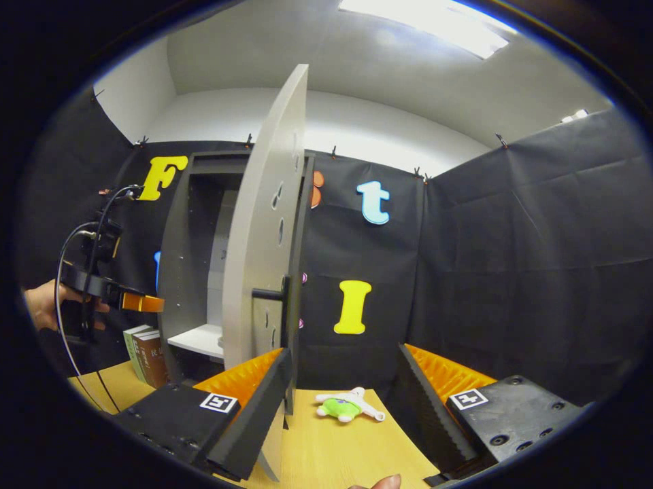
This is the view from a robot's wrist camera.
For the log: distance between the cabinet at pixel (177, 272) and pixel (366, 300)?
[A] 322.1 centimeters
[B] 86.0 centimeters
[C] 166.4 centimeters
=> B
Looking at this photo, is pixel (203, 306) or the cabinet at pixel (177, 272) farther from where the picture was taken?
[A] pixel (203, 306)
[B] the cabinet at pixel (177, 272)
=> A
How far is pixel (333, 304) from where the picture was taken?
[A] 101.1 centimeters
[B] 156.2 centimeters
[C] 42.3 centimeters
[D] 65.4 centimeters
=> A
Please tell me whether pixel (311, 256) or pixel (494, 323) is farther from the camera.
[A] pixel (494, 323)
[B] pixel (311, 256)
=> B
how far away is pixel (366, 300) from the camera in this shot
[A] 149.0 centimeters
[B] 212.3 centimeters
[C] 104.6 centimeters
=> C
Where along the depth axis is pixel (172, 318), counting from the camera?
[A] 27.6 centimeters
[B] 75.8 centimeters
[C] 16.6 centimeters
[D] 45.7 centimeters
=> D
